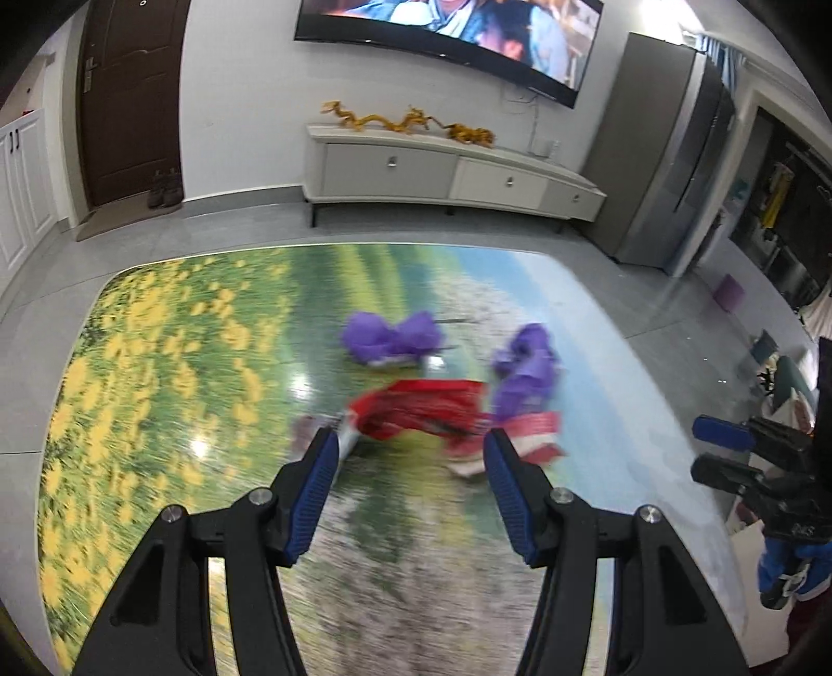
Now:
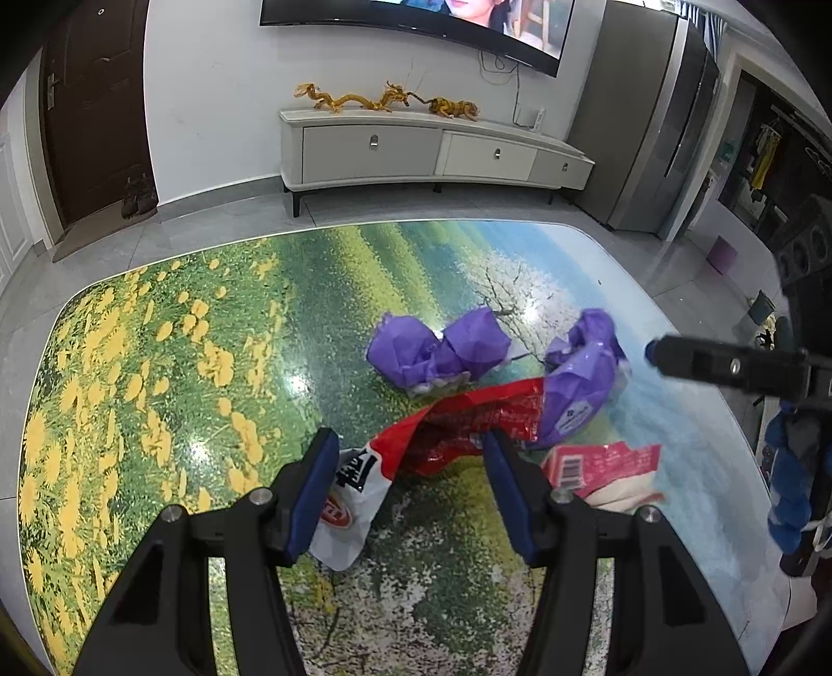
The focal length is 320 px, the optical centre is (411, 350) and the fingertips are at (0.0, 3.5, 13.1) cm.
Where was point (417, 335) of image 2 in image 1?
[375, 325]
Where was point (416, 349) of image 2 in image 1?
[374, 335]
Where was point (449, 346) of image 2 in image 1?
[398, 335]
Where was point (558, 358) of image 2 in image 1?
[503, 364]
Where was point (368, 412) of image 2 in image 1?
[344, 384]
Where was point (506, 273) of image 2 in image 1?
[470, 290]
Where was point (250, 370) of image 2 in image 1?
[260, 341]
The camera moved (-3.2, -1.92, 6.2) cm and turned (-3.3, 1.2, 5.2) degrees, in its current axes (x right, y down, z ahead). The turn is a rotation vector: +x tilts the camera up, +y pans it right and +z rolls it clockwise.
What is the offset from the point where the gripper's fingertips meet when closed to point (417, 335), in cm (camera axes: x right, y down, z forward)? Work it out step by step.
In image 1: (375, 325)
Lens distortion: small
With the camera's turn undone = (375, 325) rotated by (3.3, -1.2, -5.2) degrees = (365, 310)
Parallax in x = 365 - 417 = -52 px
Pixels from centre = 365 - 411 = -46 px
Depth = (focal length * move right - pixels from centre * move ahead) / parallax = (320 * (-3.2) - (-46) * 6.2) / (-52) = (-1024 - (-285.2)) / (-52) = -738.8 / (-52) = 14.2 cm
Right of the camera = (x - centre x) * depth / focal length = (417 - 411) * 14.2 / 320 = 0.3 cm
Down from the camera = (y - centre y) * depth / focal length = (335 - 350) * 14.2 / 320 = -0.7 cm
From the fingertips = (right, down, depth) - fingertips = (0.3, -0.7, 14.2) - (0.0, 3.5, 13.1) = (0.3, -4.2, 1.1) cm
Would closing now pinch that exact spot? no
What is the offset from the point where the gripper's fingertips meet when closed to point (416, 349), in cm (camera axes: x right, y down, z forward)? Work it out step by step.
In image 1: (374, 335)
Lens distortion: small
With the camera's turn undone = (374, 335) rotated by (3.3, -1.2, -5.2) degrees = (365, 320)
Parallax in x = 365 - 416 = -51 px
Pixels from centre = 365 - 411 = -46 px
Depth = (focal length * move right - pixels from centre * move ahead) / parallax = (320 * (-3.2) - (-46) * 6.2) / (-51) = (-1024 - (-285.2)) / (-51) = -738.8 / (-51) = 14.5 cm
Right of the camera = (x - centre x) * depth / focal length = (416 - 411) * 14.5 / 320 = 0.2 cm
Down from the camera = (y - centre y) * depth / focal length = (349 - 350) * 14.5 / 320 = 0.0 cm
From the fingertips = (right, down, depth) - fingertips = (0.2, 0.0, 14.5) - (0.0, 3.5, 13.1) = (0.2, -3.5, 1.4) cm
Would closing now pinch that exact spot? no
